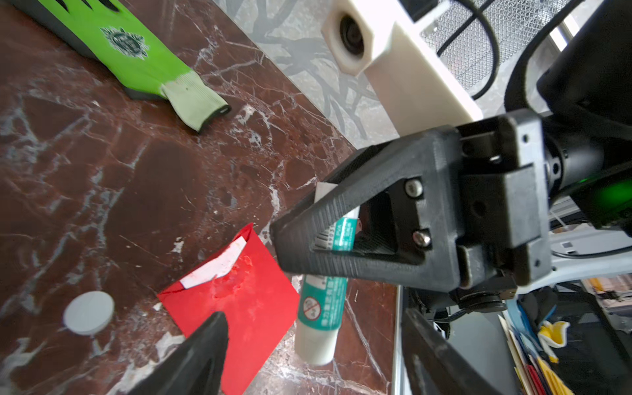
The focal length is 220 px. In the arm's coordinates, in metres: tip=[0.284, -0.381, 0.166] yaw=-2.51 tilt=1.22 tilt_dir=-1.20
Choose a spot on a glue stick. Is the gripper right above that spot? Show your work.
Glue stick: pixel (320, 307)
Where the gripper would land: (300, 326)
Gap right in the image ≈ 0.005 m
Gap up in the image ≈ 0.007 m
Image right, in the arm's axes = (cos(yaw), sin(yaw)) = (cos(-2.51), sin(-2.51)) = (-0.807, -0.590)
Image up, in the arm's axes = (-sin(yaw), cos(yaw)) = (0.590, -0.807)
Move = gap right × image right + gap up × image up = 0.005 × (-0.807, -0.590) + 0.007 × (0.590, -0.807) = (0.000, -0.009) m
New position = tip + move = (0.284, -0.381) + (0.000, -0.009) = (0.284, -0.390) m
Distance to move = √(0.000² + (-0.009)²) = 0.009 m
Lined up (within 0.02 m)? 0.009 < 0.02, so yes
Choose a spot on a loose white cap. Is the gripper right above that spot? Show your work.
Loose white cap: pixel (89, 312)
Where the gripper would land: (300, 326)
Gap right in the image ≈ -0.092 m
Gap up in the image ≈ 0.017 m
Image right, in the arm's axes = (cos(yaw), sin(yaw)) = (cos(-2.51), sin(-2.51)) = (-0.807, -0.590)
Image up, in the arm's axes = (-sin(yaw), cos(yaw)) = (0.590, -0.807)
Move = gap right × image right + gap up × image up = -0.092 × (-0.807, -0.590) + 0.017 × (0.590, -0.807) = (0.084, 0.041) m
New position = tip + move = (0.284, -0.381) + (0.084, 0.041) = (0.368, -0.340) m
Distance to move = √(0.084² + 0.041²) = 0.093 m
Lined up (within 0.02 m)? 0.093 ≥ 0.02, so no
